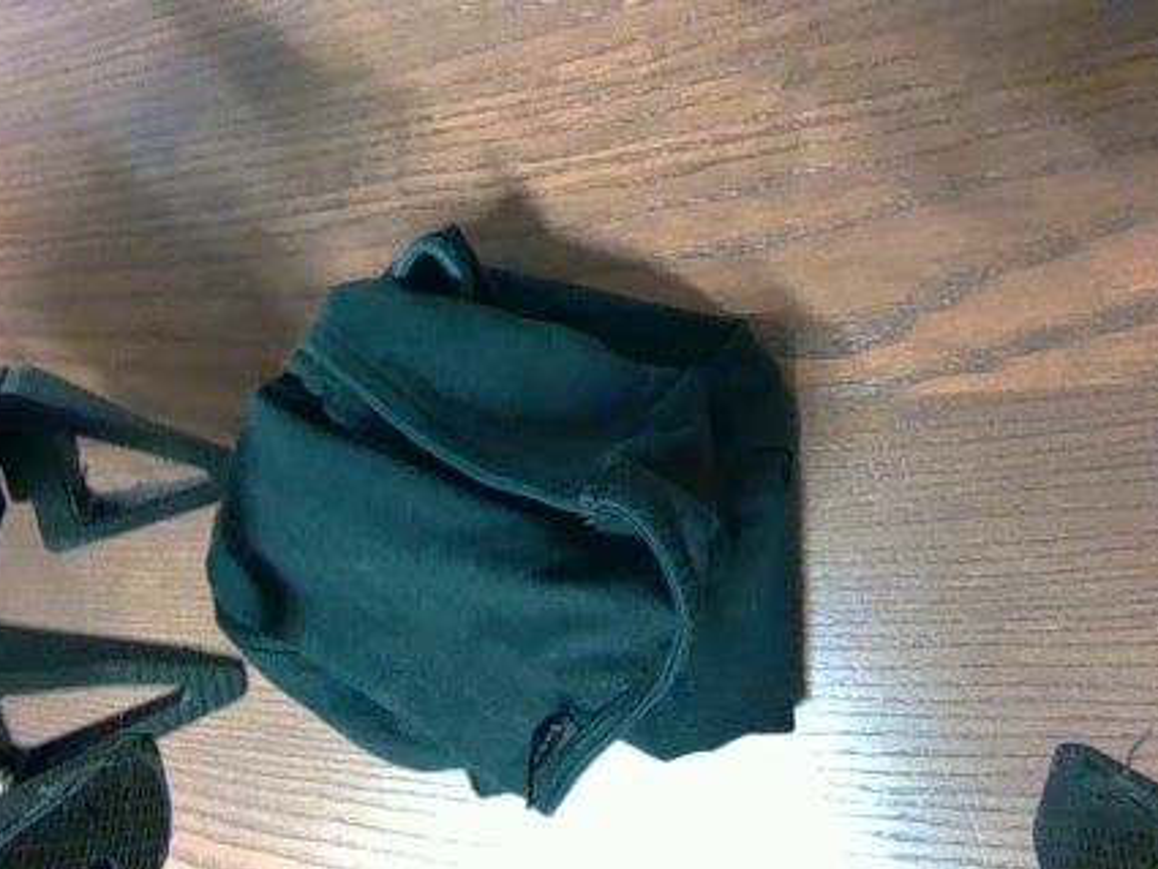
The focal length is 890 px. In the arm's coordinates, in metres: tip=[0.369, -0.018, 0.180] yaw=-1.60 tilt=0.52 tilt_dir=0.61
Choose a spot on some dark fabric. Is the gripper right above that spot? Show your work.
Dark fabric: at (505, 546)
Spot straight below the gripper: (804, 586)
Offset right in the image ≈ -0.070 m
Offset up in the image ≈ 0.017 m
Image right, in the arm's axes = (cos(yaw), sin(yaw)) = (cos(-1.60), sin(-1.60)) = (-0.029, -1.000)
Image up, in the arm's axes = (-sin(yaw), cos(yaw)) = (1.000, -0.029)
Move = offset right × image right + offset up × image up = -0.070 × (-0.029, -1.000) + 0.017 × (1.000, -0.029) = (0.019, 0.070) m
Goal = tip + move = (0.369, -0.018) + (0.019, 0.070) = (0.388, 0.052) m
Length of the move = √(0.019² + 0.070²) = 0.073 m
Lined up (within 0.02 m)? 0.073 ≥ 0.02, so no
